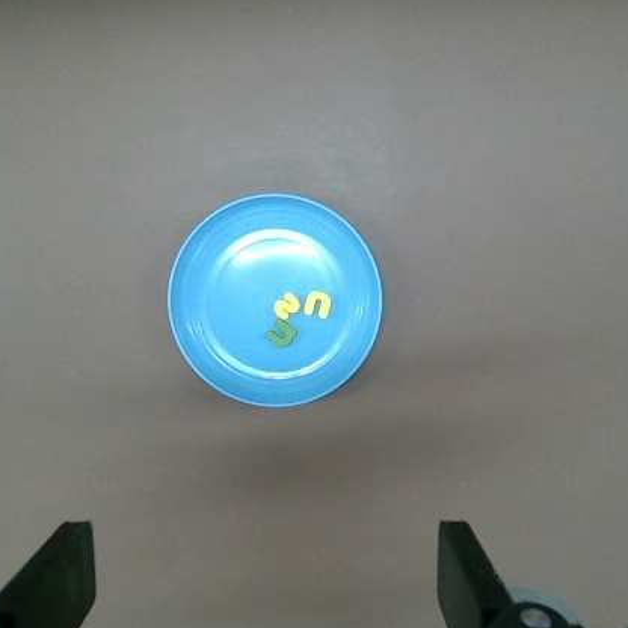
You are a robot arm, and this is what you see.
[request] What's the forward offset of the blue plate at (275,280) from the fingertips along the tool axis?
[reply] About 40.1 cm along the axis.
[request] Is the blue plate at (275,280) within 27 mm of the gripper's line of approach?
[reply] No
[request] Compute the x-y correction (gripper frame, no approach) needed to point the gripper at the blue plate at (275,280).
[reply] Shift 1.9 cm to the left and 5.9 cm up.
